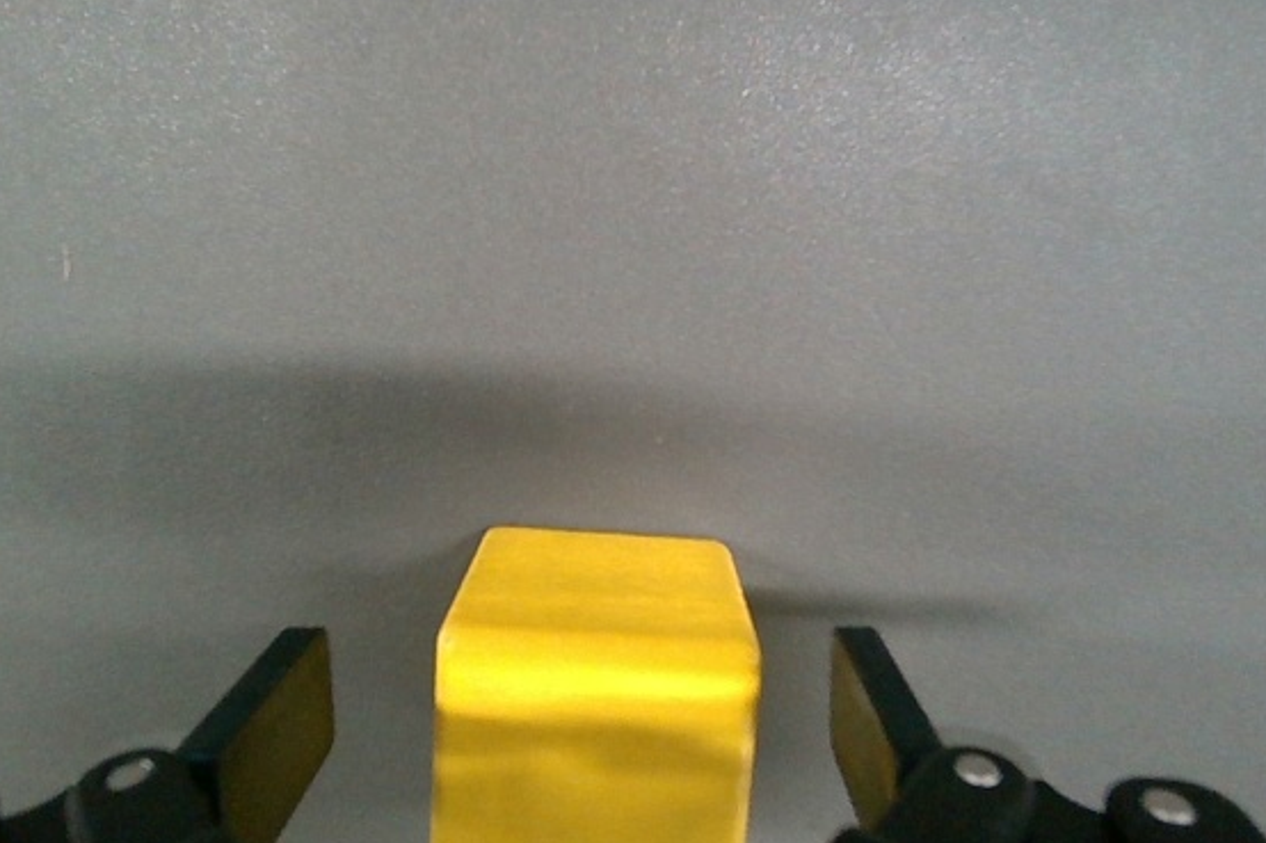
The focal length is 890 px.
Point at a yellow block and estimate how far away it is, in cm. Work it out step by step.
Location: (597, 654)
Edges: (438, 709), (755, 719)
Span in the image = √((755 - 438)² + (719 - 709)²) = 317 px
True span ≈ 4.5 cm
Distance = focal length · true span / span in the image = 890 · 4.5 / 317 = 12.6 cm
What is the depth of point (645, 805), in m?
0.13
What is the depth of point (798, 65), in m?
0.17
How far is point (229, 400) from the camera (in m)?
0.18
